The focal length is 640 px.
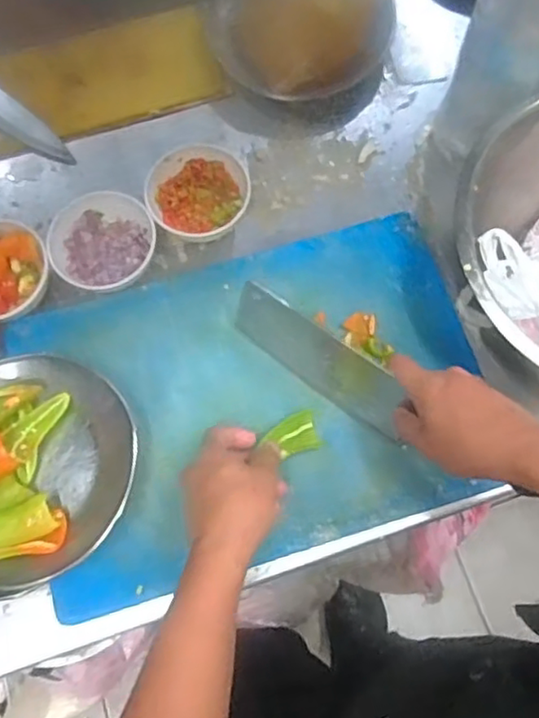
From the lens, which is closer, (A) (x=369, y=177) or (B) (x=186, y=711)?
(B) (x=186, y=711)

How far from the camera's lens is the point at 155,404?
0.625 meters

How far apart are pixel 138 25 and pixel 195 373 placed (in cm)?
41.4

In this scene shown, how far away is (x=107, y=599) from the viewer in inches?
22.32

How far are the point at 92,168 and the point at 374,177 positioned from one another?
0.320 meters

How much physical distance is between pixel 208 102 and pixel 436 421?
1.547 ft

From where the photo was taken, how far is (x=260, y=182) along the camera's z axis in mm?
709

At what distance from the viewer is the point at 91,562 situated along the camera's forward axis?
0.568 m

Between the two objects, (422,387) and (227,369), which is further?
(227,369)

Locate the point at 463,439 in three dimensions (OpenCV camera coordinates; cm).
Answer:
(14.5, 6.0, 47.8)

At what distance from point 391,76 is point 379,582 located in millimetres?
601

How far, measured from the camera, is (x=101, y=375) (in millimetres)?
591

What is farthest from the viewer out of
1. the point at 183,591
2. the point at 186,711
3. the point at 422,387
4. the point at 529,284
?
the point at 529,284

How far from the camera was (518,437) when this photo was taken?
45.3 cm

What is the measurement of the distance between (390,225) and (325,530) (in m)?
0.320

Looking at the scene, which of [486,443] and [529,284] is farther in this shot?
[529,284]

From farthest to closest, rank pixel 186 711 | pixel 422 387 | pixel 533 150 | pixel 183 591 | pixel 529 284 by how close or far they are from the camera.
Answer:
pixel 533 150 → pixel 529 284 → pixel 422 387 → pixel 183 591 → pixel 186 711

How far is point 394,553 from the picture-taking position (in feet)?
2.718

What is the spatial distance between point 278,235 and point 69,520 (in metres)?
0.360

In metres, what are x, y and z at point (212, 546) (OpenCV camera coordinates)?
(-0.040, 0.133, 0.456)

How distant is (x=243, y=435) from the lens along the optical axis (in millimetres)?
587

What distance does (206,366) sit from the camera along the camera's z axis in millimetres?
638

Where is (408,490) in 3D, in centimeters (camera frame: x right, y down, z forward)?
(12.9, 12.2, 59.7)
